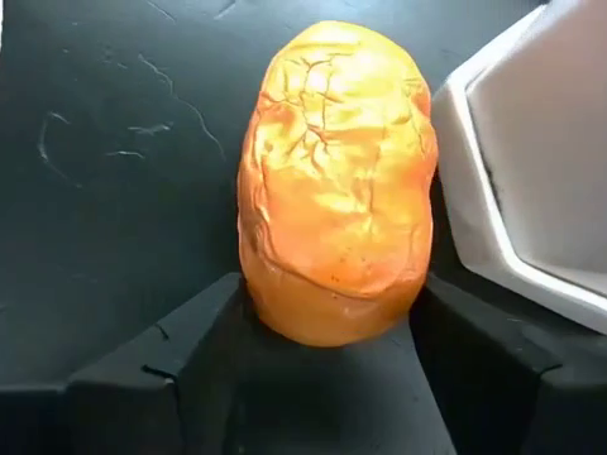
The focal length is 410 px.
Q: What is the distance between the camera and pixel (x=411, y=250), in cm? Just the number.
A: 9.2
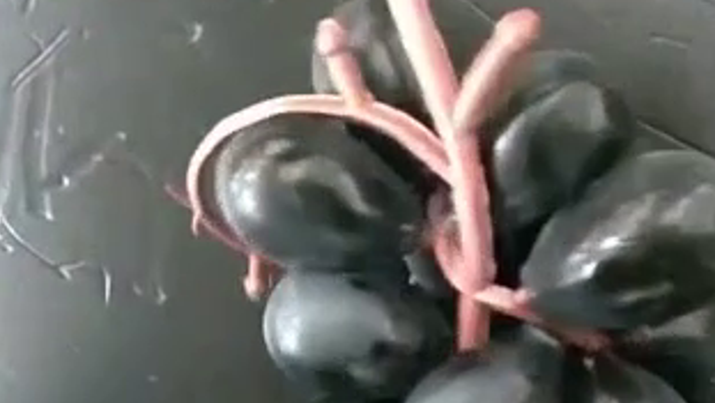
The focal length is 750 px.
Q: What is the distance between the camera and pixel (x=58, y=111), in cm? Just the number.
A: 12.8
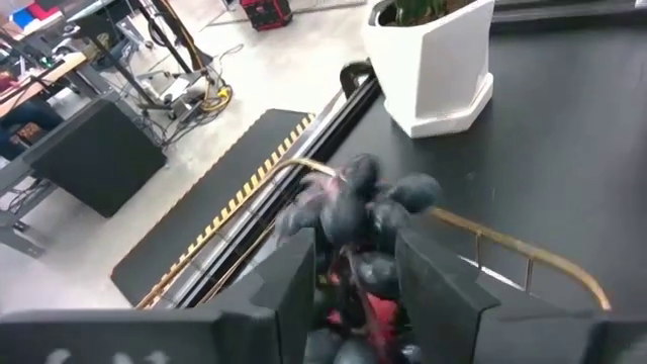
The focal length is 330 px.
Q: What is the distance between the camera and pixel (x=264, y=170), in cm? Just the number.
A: 187.1
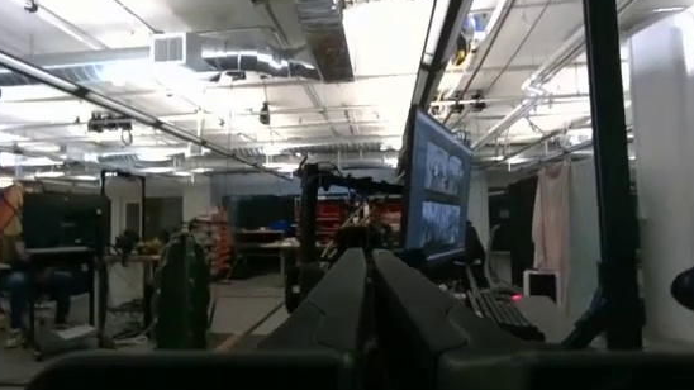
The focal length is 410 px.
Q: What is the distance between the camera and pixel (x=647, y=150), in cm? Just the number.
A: 364.1
